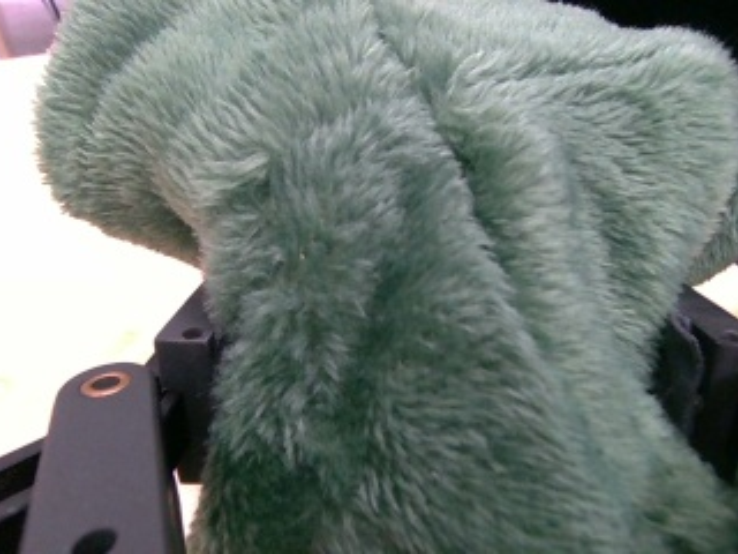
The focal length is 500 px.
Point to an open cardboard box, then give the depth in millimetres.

can't see any open cardboard box

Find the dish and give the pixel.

not in the image

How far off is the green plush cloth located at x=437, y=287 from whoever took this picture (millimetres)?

61

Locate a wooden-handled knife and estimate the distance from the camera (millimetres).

not in this picture

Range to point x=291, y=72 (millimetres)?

67

